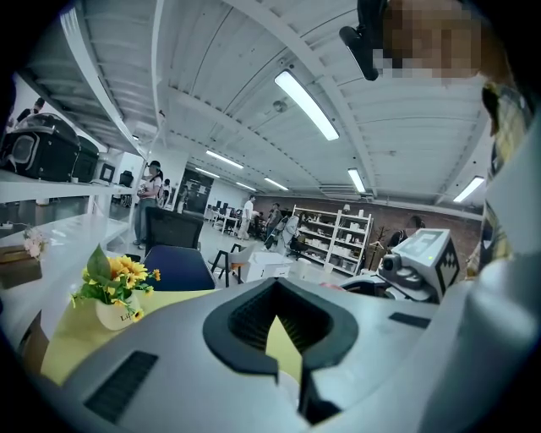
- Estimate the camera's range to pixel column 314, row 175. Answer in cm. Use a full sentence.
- Relative to the camera, pixel column 314, row 175 sits at a depth of 405.5 centimeters.
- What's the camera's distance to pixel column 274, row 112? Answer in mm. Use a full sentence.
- The range from the camera to pixel column 274, row 112 is 1894 millimeters.
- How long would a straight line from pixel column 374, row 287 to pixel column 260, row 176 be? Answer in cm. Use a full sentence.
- Pixel column 374, row 287 and pixel column 260, row 176 sit about 506.9 centimeters from each other.
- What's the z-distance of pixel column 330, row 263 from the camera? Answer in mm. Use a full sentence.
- In this image, the depth of pixel column 330, row 263 is roughly 3800 millimeters.
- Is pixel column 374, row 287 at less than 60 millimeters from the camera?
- no
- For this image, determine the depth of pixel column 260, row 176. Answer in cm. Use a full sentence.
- The distance from the camera to pixel column 260, row 176 is 489.6 centimeters.
